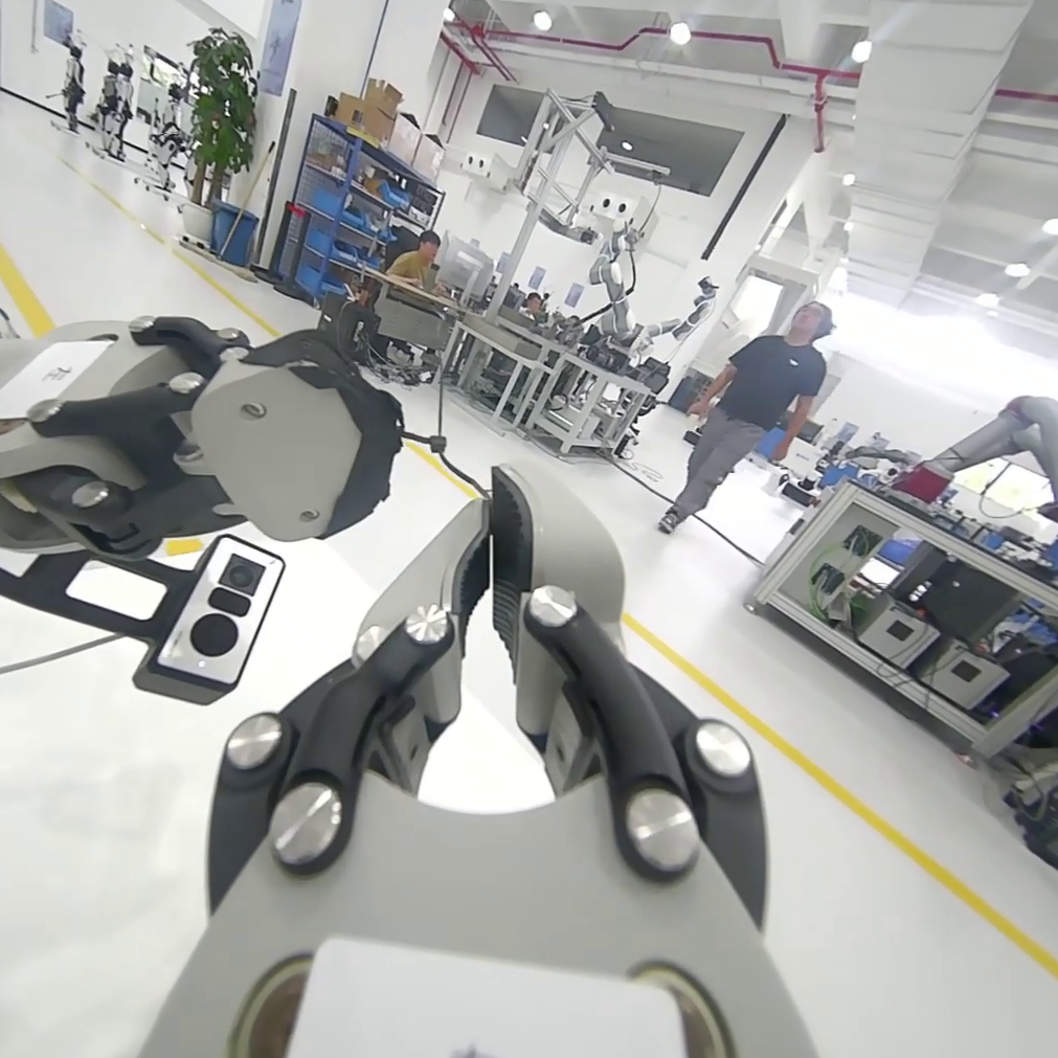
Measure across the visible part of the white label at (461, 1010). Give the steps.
True size: about 3.4 cm
Edge pixels: (300, 1010), (677, 1010)
Apparent size = 677 - 300 = 377 px
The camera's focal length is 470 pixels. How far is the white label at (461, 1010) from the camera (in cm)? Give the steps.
Distance = focal length * true size / apparent size = 470 * 3.4 / 377 = 4.2 cm
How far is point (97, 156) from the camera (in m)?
5.342
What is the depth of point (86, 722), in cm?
31.6
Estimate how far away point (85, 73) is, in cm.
514.9
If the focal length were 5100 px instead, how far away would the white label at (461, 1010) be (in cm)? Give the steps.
Distance = focal length * true size / apparent size = 5100 * 3.4 / 377 = 46.0 cm
